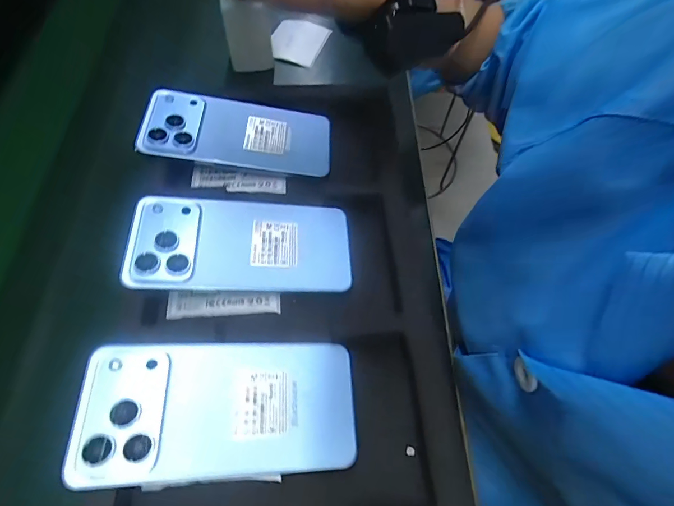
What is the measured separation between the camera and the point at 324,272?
280 millimetres

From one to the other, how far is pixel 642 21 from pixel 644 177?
10.2cm

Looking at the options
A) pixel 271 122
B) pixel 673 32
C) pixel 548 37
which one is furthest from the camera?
pixel 271 122

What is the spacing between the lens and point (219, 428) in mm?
221

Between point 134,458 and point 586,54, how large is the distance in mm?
367

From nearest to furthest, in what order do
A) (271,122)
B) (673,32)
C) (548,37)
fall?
1. (673,32)
2. (548,37)
3. (271,122)

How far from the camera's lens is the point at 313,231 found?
0.298m

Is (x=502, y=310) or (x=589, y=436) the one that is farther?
(x=502, y=310)

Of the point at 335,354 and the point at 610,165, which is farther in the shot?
the point at 335,354

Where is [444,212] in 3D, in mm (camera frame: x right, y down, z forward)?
(406, -155, 1408)

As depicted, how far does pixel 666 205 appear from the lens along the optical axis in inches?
7.00

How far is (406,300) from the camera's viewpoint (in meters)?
0.269

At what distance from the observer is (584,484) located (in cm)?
20.9

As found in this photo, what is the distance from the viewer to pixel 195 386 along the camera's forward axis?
229mm

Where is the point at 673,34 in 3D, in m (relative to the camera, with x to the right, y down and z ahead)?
(0.170, -0.111, 0.189)

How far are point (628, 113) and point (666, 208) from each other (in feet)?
0.166

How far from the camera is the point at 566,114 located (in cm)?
23.4

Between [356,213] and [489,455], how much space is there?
215 millimetres

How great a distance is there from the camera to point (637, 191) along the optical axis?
0.625 feet

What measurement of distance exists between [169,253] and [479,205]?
0.744ft

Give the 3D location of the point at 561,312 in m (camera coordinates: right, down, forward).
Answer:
(0.124, 0.033, 0.207)

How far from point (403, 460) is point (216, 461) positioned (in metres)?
0.116
